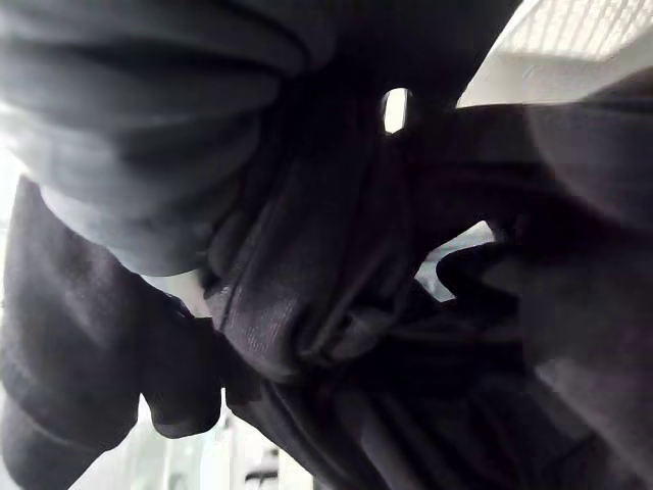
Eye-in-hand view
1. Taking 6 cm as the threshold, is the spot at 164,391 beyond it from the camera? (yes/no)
Yes
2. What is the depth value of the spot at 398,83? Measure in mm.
67 mm, roughly.
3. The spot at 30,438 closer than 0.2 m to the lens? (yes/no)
Yes
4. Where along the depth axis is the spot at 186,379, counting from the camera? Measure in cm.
Maybe 11.4 cm.
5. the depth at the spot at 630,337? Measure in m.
About 0.063 m.
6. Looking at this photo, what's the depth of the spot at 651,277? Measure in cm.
6.3 cm from the camera.
